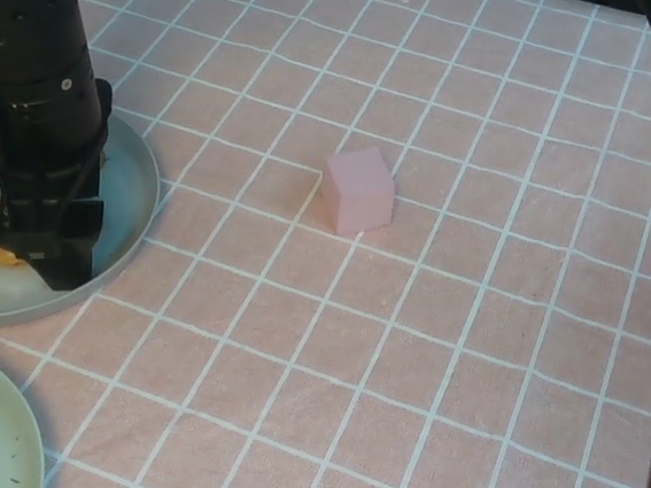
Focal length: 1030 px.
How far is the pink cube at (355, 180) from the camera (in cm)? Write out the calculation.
True size: about 5.0 cm
Endpoints: (347, 152), (369, 228)
Size in the image = sqrt((369 - 347)^2 + (228 - 152)^2) = 79 px
Distance from the camera = focal length * true size / size in the image = 1030 * 5.0 / 79 = 65.2 cm
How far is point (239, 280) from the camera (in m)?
0.62
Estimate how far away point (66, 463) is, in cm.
52.3
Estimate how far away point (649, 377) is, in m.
0.59
